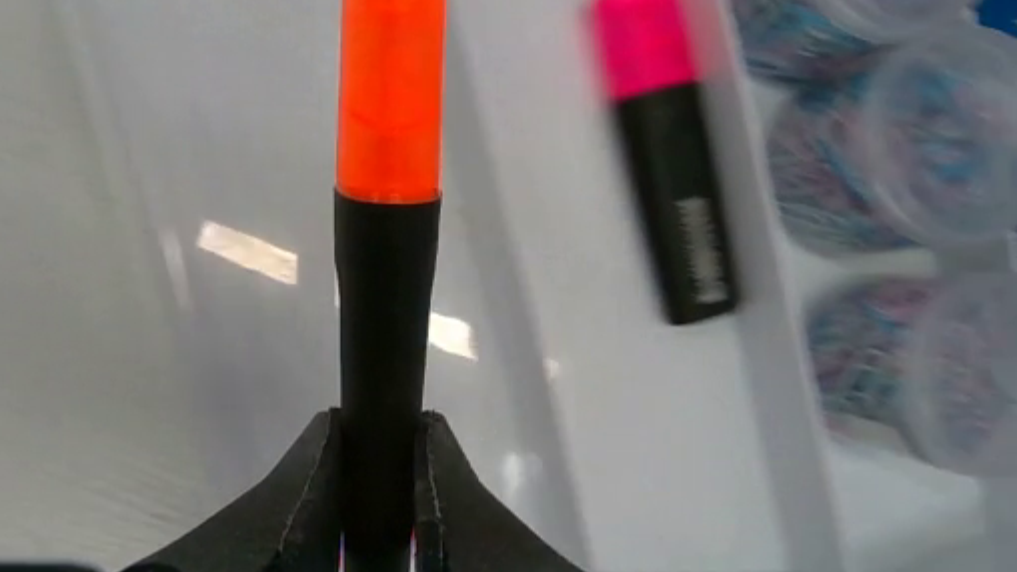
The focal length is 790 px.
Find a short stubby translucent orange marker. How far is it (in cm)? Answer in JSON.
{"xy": [395, 3], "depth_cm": 10.6}
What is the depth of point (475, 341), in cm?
24.6
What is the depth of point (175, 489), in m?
0.234
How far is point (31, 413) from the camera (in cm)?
22.6
